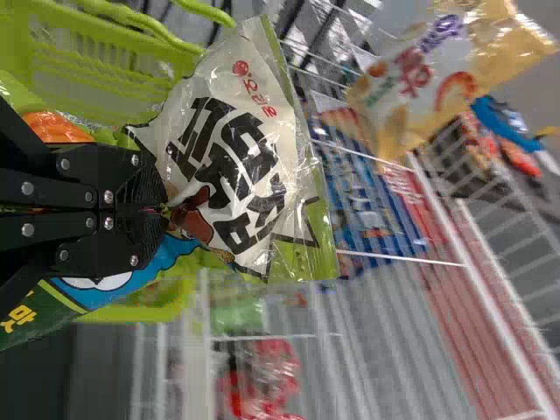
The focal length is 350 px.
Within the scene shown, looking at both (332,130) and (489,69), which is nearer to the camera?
(489,69)

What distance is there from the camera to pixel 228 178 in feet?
0.561

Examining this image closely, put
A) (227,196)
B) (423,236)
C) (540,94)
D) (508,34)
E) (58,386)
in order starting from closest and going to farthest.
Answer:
(227,196) < (508,34) < (423,236) < (58,386) < (540,94)

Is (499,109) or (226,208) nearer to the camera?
(226,208)

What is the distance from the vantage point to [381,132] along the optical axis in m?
0.484

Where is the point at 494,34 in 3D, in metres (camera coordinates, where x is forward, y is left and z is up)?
(0.392, -0.242, 0.200)

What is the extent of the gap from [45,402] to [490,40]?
0.891 metres

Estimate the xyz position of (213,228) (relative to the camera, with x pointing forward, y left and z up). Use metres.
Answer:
(0.173, 0.035, -0.010)

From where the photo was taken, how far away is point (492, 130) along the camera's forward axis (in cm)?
145.9

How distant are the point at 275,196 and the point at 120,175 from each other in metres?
0.074

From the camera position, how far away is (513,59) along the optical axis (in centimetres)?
37.7

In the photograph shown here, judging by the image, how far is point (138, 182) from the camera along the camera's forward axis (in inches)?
6.20

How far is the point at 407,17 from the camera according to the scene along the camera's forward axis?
2.172 m

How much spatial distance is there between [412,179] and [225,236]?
0.413 meters

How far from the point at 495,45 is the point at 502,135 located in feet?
4.214

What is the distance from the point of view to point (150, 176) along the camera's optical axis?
16.5 centimetres

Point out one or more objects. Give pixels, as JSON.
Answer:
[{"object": "bag", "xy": [237, 157]}]

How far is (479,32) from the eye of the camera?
0.402 m
